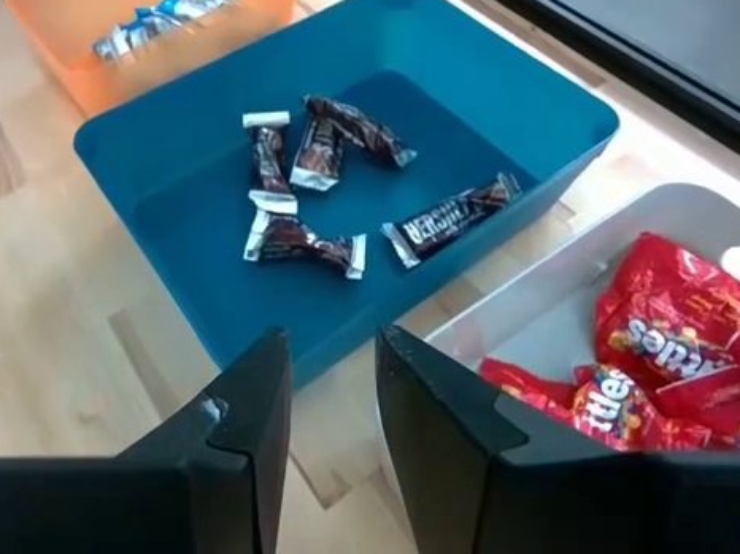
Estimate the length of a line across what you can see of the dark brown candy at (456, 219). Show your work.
Physical size: about 8.2 cm
Edges: (395, 247), (518, 192)
Size in the image = sqrt((518 - 395)^2 + (247 - 192)^2) = 135 px
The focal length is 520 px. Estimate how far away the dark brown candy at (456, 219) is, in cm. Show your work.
Distance from the camera = focal length * physical size / size in the image = 520 * 8.2 / 135 = 31.6 cm
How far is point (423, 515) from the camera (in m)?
0.08
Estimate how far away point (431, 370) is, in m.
0.08
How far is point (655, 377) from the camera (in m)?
0.25
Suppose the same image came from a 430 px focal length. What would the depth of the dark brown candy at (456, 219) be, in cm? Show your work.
Distance from the camera = focal length * physical size / size in the image = 430 * 8.2 / 135 = 26.1 cm
